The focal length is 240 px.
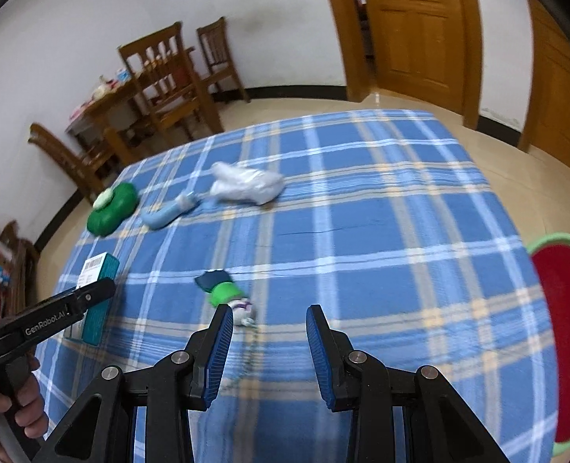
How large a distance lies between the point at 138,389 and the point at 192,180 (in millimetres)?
269

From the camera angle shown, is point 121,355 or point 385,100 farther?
point 385,100

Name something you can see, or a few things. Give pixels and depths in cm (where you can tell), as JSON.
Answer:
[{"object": "round red bin", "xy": [563, 333]}, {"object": "keychain toy", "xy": [226, 294], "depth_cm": 14.9}]

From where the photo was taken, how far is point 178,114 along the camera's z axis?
121.7cm

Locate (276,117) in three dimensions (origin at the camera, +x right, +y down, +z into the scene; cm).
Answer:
(-5.3, -85.4, 168.3)

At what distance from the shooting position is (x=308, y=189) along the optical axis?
223mm

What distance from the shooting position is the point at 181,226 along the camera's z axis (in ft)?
0.768

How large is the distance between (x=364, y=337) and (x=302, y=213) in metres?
0.113

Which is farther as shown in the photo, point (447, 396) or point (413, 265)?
point (413, 265)

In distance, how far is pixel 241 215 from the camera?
0.222 meters

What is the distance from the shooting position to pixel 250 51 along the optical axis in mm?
1667

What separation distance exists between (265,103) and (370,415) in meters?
2.269

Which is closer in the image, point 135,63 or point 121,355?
point 121,355

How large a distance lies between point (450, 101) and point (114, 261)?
2.044 meters

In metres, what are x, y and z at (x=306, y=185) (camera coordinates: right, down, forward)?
(0.020, -0.044, 0.229)

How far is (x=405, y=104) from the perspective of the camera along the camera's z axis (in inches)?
58.16

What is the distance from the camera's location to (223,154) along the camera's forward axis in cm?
31.1

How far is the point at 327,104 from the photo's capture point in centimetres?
166.8
